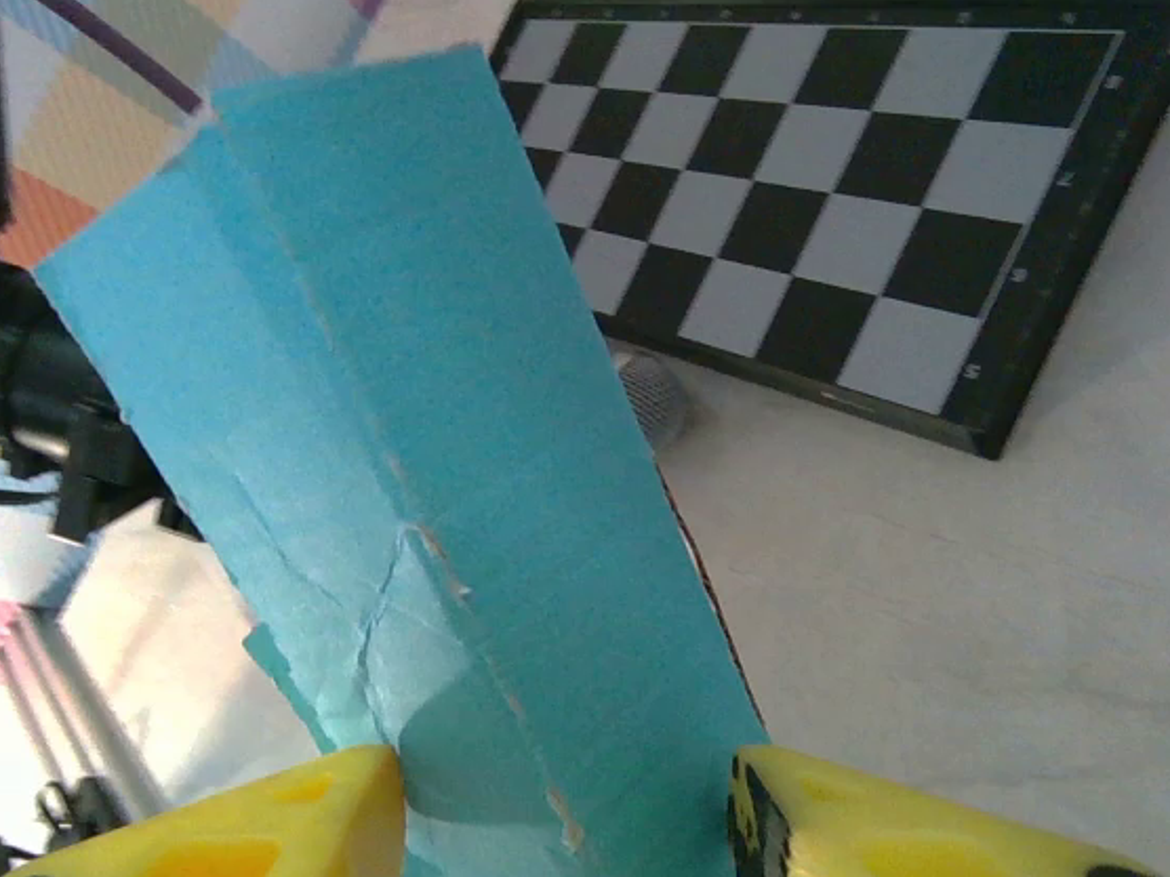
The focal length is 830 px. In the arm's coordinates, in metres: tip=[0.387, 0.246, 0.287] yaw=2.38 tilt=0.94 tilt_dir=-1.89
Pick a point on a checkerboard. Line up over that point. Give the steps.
Checkerboard: pixel (876, 160)
Going straight down, the gripper lands at: (563, 789)
Gap right in the image ~ 0.026 m
Gap up in the image ~ 0.247 m
Image right, in the arm's axes = (cos(yaw), sin(yaw)) = (cos(2.38), sin(2.38)) = (-0.724, 0.690)
Image up, in the arm's axes = (-sin(yaw), cos(yaw)) = (-0.690, -0.724)
Move = gap right * image right + gap up * image up = 0.026 * (-0.724, 0.690) + 0.247 * (-0.690, -0.724) = (-0.189, -0.161) m
New position = tip + move = (0.387, 0.246) + (-0.189, -0.161) = (0.198, 0.085) m
Length of the move = sqrt((-0.189)**2 + (-0.161)**2) = 0.248 m
Lined up to begin with (within 0.02 m)? 0.248 >= 0.02, so no
